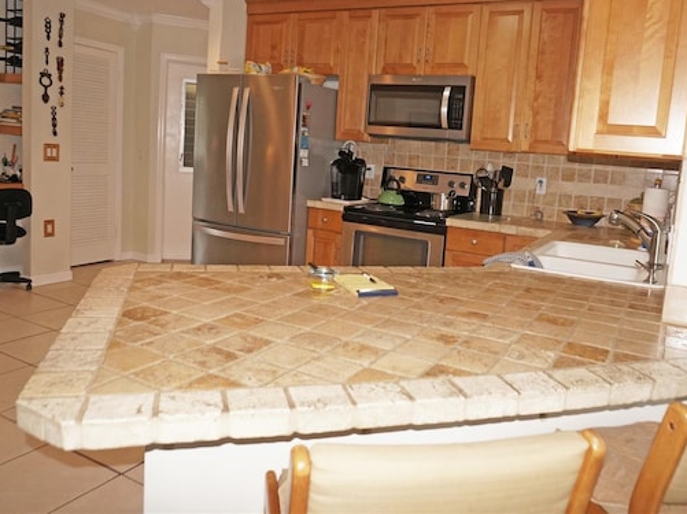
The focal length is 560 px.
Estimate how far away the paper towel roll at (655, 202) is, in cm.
313.1
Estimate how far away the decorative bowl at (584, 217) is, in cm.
358.8
